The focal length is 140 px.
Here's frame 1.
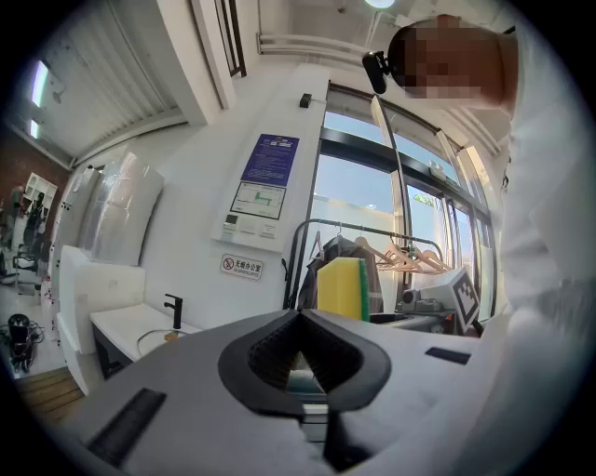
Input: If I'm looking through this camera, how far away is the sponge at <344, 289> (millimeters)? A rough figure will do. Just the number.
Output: 120
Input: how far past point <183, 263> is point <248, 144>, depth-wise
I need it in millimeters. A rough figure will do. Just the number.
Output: 176
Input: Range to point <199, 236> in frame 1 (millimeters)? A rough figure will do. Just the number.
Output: 794
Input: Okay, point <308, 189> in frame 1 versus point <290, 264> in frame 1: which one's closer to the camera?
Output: point <290, 264> in frame 1
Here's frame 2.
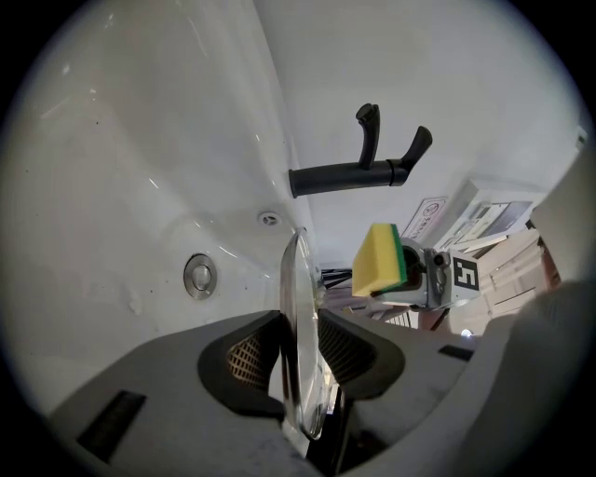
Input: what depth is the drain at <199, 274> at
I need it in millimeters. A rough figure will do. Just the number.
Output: 164
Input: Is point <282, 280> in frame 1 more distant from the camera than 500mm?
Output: yes
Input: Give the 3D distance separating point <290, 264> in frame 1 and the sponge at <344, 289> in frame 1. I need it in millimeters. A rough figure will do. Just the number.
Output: 632
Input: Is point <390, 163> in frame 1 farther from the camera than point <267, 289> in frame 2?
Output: yes
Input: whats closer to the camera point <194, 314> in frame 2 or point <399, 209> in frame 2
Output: point <194, 314> in frame 2
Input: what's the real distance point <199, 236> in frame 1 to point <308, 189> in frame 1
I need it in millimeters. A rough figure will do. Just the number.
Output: 759
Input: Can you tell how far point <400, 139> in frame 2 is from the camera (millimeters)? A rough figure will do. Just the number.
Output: 215
